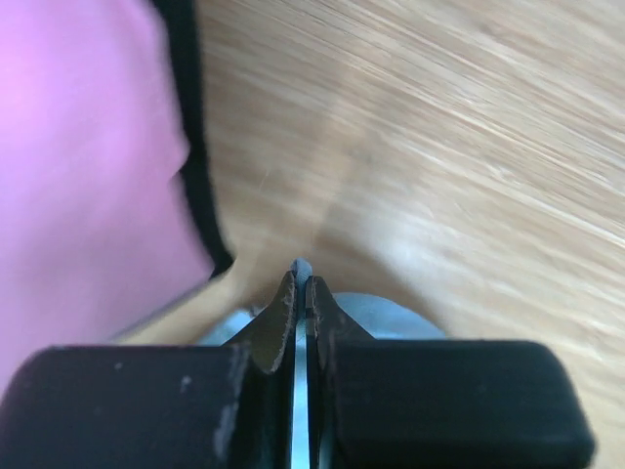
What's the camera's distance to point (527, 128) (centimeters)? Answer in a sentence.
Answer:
I'd estimate 17.4 cm.
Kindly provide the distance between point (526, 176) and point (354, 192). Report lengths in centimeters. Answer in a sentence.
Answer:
It's about 8.3 cm.
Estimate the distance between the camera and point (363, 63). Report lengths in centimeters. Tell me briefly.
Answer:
16.1 cm from the camera.
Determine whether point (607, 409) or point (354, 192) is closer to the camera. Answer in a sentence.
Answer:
Point (354, 192) is closest.
